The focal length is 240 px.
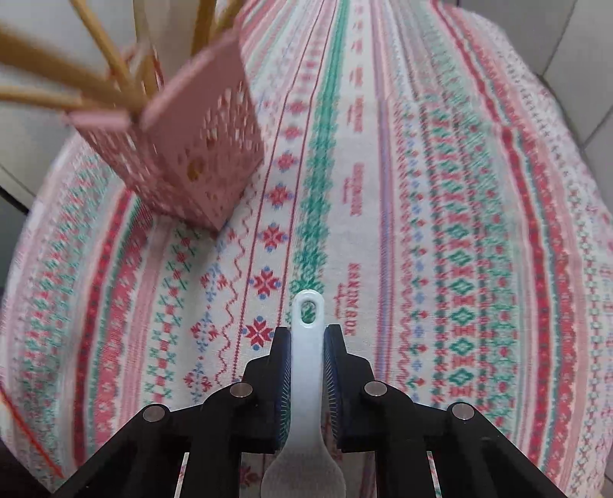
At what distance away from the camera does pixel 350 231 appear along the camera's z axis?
14.8 cm

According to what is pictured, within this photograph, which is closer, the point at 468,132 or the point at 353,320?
the point at 353,320

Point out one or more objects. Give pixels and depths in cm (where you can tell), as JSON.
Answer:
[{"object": "holder", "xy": [199, 153]}, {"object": "white rice paddle", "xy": [307, 368], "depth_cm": 10.7}, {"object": "tablecloth", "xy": [441, 230], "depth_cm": 14.5}]

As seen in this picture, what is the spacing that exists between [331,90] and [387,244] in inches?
5.58

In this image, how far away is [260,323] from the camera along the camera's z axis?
0.14 metres

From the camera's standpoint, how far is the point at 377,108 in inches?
7.20

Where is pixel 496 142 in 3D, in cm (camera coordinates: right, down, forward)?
(15.9, -9.4, 17.0)

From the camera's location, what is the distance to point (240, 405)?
0.07 m

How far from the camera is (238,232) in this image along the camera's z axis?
0.501 feet

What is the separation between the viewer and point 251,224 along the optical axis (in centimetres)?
15.4

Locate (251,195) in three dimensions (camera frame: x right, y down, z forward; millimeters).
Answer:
(-32, -36, 161)

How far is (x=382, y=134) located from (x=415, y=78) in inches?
3.85

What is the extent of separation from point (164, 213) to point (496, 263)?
209 mm

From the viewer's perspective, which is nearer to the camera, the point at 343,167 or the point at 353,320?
the point at 353,320

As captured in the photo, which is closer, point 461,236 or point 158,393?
point 158,393

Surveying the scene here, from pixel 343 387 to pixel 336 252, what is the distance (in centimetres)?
7.9

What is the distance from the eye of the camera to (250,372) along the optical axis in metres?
0.09

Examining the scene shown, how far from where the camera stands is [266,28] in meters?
0.26
